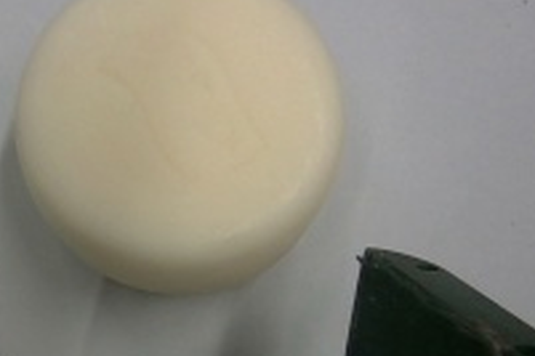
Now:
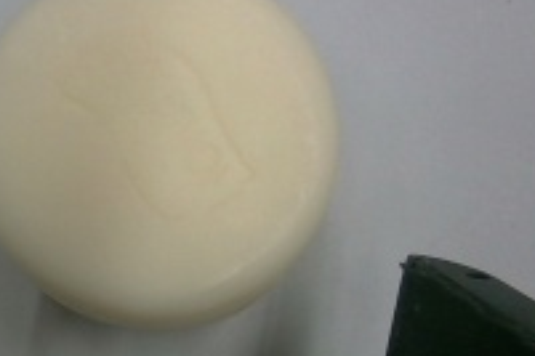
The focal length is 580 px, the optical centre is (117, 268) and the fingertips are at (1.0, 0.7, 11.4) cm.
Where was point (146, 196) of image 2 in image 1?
[171, 158]
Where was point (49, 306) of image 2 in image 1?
[79, 280]
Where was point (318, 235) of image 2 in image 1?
[320, 205]
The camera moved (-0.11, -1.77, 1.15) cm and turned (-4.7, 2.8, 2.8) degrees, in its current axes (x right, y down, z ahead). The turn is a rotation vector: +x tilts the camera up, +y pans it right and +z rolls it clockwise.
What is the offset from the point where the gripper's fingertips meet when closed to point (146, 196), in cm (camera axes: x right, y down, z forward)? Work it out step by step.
Match in image 1: (171, 158)
Lens distortion: small
Without the rotation = (171, 158) rotated by (4.7, -2.8, -2.8) degrees = (137, 106)
Disparity in y = 106 − 196 = -90 px
Pixels from centre = 106 − 268 = -162 px
Depth = (focal length × move down − pixels from centre × move ahead) / disparity = (580 × (-1.77) − (-162) × 1.15) / (-90) = (-1026.6 − (-186.3)) / (-90) = -840.3 / (-90) = 9.3 cm
Right of the camera = (x − centre x) × depth / focal length = (146 − 117) × 9.3 / 580 = 0.5 cm
Down from the camera = (y − centre y) × depth / focal length = (196 − 268) × 9.3 / 580 = -1.2 cm
From the fingertips = (right, down, depth) − fingertips = (0.5, -1.2, 9.3) − (1.0, 0.7, 11.4) = (-0.5, -1.9, -2.1) cm
If I closed now, would that point be between the fingertips? no
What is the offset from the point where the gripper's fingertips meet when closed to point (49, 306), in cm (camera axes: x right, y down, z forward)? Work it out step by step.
Match in image 1: (79, 280)
Lens distortion: small
Without the rotation = (79, 280) rotated by (4.7, -2.8, -2.8) degrees = (50, 235)
Disparity in y = 235 − 306 = -71 px
Pixels from centre = 235 − 268 = -33 px
Depth = (focal length × move down − pixels from centre × move ahead) / disparity = (580 × (-1.77) − (-33) × 1.15) / (-71) = (-1026.6 − (-37.95)) / (-71) = -988.65 / (-71) = 13.9 cm
Right of the camera = (x − centre x) × depth / focal length = (49 − 117) × 13.9 / 580 = -1.6 cm
Down from the camera = (y − centre y) × depth / focal length = (306 − 268) × 13.9 / 580 = 0.9 cm
From the fingertips = (right, down, depth) − fingertips = (-1.6, 0.9, 13.9) − (1.0, 0.7, 11.4) = (-2.6, 0.2, 2.5) cm
If I closed now, would that point be between the fingertips? no
